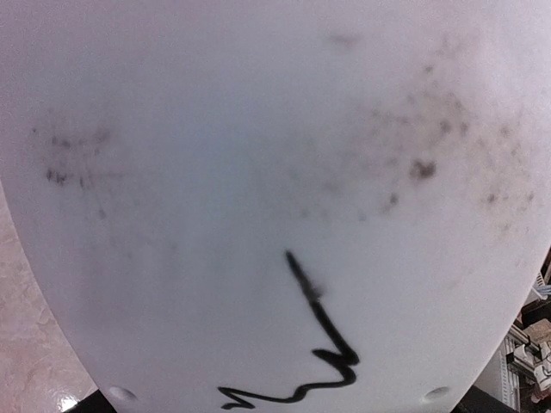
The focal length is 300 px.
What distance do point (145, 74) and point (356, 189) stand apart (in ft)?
0.091

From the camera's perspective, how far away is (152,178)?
3.4 centimetres

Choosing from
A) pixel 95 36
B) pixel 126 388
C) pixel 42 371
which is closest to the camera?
pixel 95 36

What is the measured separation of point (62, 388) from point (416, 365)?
34.6 cm

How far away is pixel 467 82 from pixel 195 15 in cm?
3.2

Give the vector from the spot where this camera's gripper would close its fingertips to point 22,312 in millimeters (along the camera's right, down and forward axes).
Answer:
(-287, 68, 150)

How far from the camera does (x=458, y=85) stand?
1.17 inches

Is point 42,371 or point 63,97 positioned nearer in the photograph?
point 63,97

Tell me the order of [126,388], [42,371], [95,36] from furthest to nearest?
[42,371]
[126,388]
[95,36]

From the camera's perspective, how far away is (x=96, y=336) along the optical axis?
0.151ft

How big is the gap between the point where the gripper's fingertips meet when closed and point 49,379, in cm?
30.1

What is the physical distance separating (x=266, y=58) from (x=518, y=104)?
0.109 ft

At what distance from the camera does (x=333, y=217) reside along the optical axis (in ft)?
0.118

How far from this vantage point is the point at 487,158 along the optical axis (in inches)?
1.28

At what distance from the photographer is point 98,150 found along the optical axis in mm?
33

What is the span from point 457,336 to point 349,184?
0.117 feet

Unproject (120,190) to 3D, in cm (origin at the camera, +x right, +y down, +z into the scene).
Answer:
(-2.0, -0.2, 3.5)

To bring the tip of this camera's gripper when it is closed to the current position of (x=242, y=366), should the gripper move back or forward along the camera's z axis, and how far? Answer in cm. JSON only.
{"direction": "back", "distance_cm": 4.8}

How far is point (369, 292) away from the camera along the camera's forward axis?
0.131 feet

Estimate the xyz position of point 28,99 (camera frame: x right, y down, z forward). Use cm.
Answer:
(-3.5, -1.5, 3.1)

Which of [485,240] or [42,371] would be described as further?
[42,371]

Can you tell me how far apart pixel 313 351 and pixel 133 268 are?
3.0cm

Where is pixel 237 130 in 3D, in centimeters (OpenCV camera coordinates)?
(-0.4, -0.8, 3.2)

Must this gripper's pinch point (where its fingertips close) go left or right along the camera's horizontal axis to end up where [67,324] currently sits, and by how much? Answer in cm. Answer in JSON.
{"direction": "left", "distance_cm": 4.1}

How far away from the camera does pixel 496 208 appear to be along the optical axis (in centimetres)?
3.5

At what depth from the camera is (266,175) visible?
3.4 centimetres
